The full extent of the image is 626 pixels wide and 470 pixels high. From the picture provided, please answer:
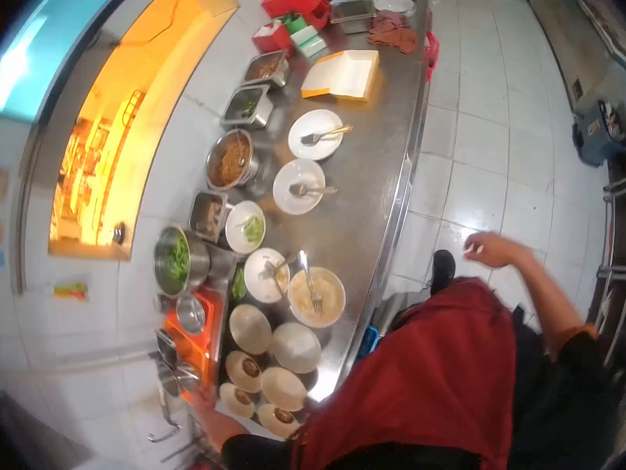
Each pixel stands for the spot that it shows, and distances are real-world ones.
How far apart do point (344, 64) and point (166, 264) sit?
89.7cm

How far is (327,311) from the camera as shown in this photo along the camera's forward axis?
63.5cm

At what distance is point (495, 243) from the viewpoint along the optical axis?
0.35m

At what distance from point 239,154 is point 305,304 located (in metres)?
0.53

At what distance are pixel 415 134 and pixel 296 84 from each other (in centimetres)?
50.8

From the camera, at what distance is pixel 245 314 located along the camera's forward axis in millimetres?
699

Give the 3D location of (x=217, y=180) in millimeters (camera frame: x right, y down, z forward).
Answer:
(-342, -194, 803)

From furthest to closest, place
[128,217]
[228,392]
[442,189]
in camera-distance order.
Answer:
[442,189]
[228,392]
[128,217]

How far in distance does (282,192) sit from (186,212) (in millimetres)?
367

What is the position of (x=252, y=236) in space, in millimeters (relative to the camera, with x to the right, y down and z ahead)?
(-192, 4, 756)

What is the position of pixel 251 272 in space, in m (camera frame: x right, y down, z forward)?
(-0.187, 0.112, 0.711)

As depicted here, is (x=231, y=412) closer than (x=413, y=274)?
Yes

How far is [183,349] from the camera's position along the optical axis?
2.493 ft

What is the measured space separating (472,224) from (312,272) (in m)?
1.13

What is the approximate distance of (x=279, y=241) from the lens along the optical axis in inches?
29.07

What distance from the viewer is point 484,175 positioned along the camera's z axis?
47.80 inches

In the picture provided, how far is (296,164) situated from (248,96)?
0.40 m

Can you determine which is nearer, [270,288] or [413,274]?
[270,288]

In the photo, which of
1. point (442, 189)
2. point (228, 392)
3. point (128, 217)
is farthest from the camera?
point (442, 189)

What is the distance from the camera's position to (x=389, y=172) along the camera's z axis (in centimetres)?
62.1

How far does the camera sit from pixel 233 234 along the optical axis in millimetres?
756

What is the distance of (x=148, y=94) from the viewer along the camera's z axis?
677 millimetres
